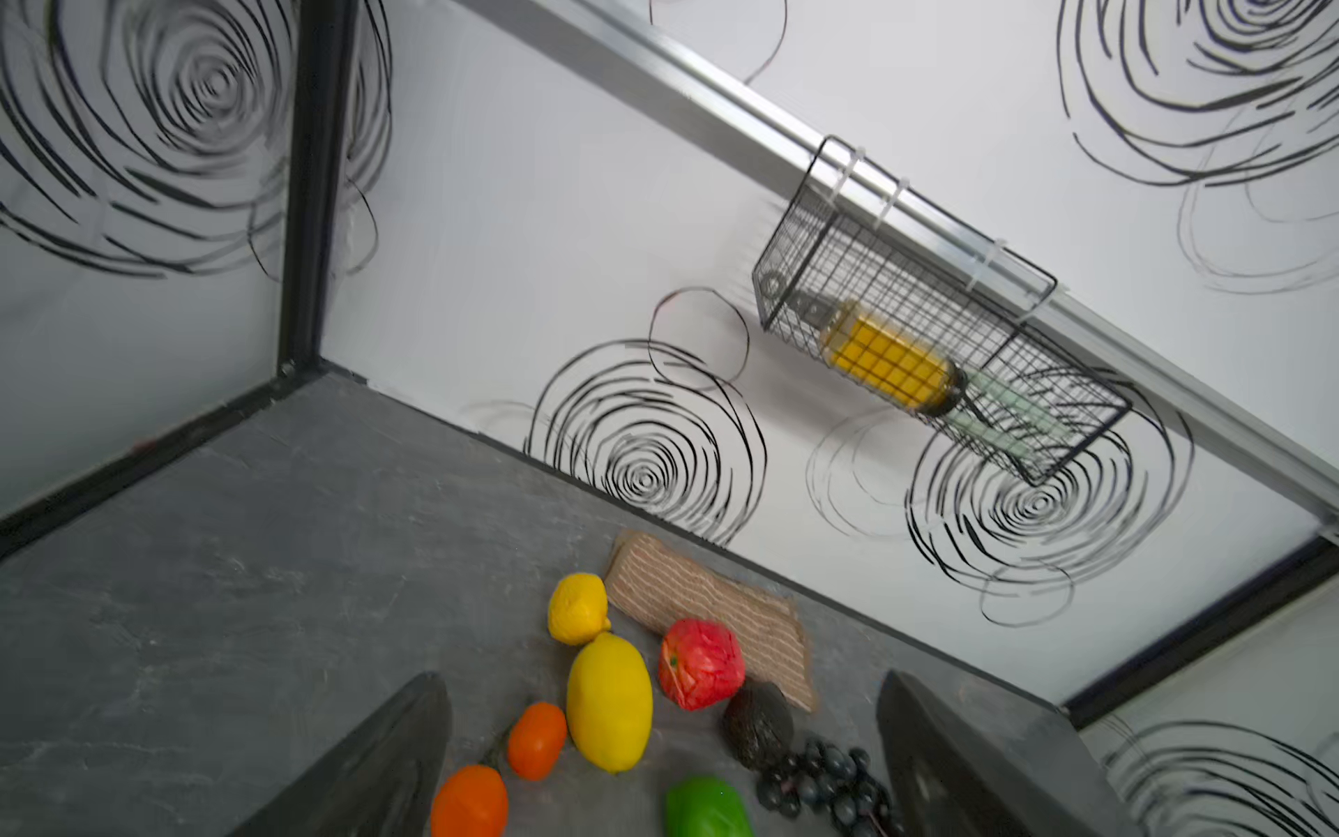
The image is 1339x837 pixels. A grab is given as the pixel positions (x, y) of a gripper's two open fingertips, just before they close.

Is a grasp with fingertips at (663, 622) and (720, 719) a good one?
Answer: Yes

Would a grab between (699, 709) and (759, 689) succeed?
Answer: No

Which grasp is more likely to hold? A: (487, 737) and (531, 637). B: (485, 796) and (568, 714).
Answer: B

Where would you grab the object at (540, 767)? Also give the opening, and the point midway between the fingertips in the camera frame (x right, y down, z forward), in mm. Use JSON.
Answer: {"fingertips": [[498, 725], [562, 779]], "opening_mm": 57, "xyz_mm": [-95, 214, 328]}

